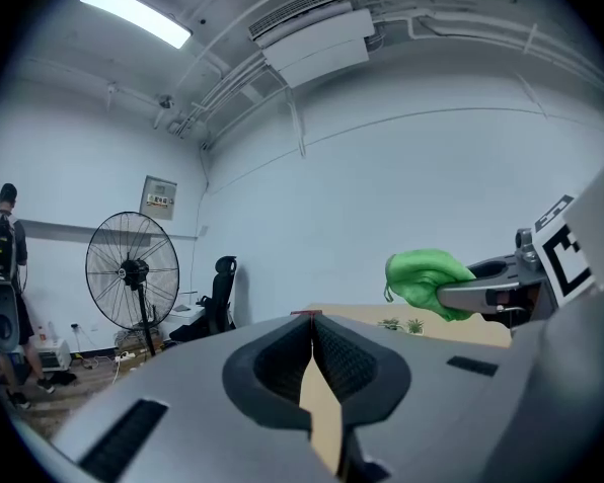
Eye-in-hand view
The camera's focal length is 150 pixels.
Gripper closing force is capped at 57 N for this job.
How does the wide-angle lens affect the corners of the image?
The corners are darkened, with a curved black border.

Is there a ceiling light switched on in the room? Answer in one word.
Yes

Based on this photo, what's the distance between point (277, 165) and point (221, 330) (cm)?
The distance is about 166.9 cm.

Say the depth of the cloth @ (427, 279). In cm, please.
Around 16.2 cm.

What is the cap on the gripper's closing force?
57 N

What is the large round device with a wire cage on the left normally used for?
Moving air to cool people

